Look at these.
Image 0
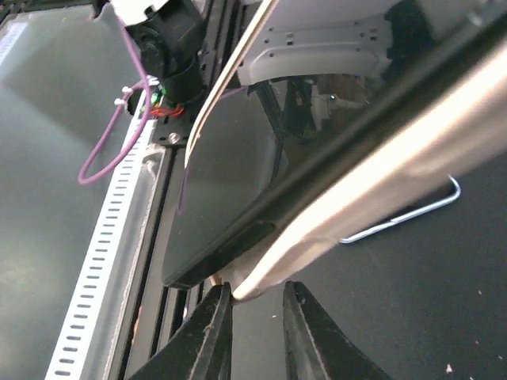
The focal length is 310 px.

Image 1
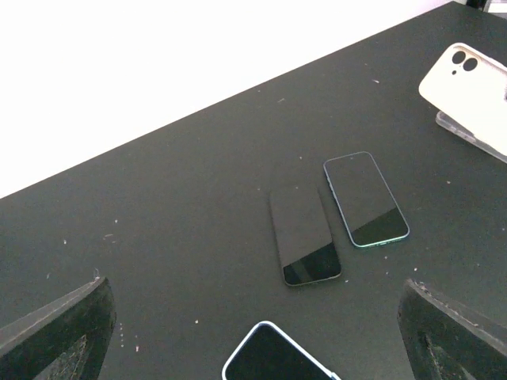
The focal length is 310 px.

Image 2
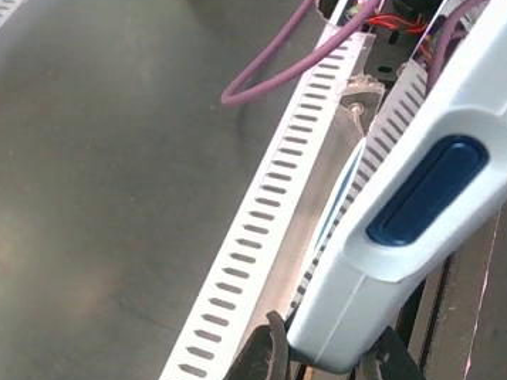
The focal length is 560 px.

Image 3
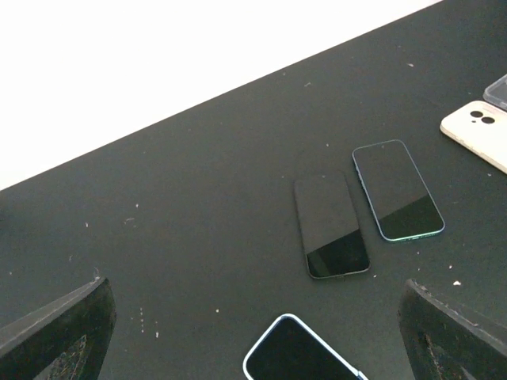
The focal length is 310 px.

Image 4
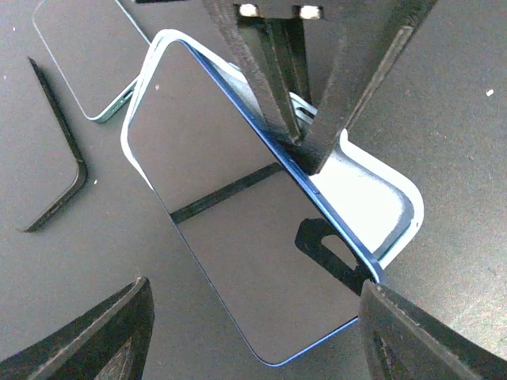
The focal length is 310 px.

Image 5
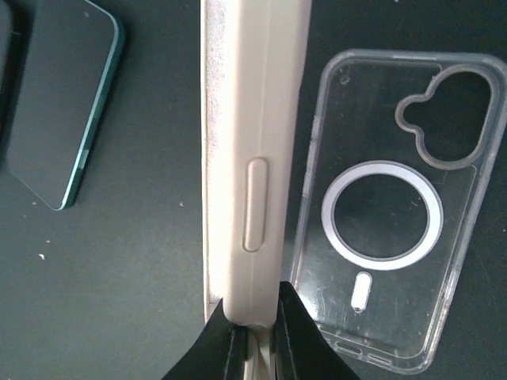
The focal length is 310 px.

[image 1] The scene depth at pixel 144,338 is thirty-seven centimetres.
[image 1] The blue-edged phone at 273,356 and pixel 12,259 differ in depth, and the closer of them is the blue-edged phone at 273,356.
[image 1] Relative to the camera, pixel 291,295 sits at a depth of thirty-six centimetres.
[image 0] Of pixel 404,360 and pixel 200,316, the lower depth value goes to pixel 200,316.
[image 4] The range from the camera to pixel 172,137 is fifteen centimetres.
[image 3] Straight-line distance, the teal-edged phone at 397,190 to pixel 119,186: forty-three centimetres.
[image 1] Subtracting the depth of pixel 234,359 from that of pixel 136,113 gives twenty-six centimetres.
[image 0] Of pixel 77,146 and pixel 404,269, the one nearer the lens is pixel 404,269.
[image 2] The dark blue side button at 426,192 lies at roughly six centimetres from the camera.
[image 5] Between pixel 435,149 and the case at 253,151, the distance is twelve centimetres.
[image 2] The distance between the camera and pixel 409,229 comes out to seven centimetres.
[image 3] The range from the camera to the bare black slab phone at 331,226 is thirty-eight centimetres.
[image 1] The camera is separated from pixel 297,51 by sixty-three centimetres.
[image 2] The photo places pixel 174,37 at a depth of fifty-two centimetres.
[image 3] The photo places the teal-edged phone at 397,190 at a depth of thirty-nine centimetres.
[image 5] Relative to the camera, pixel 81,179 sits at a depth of twenty-three centimetres.
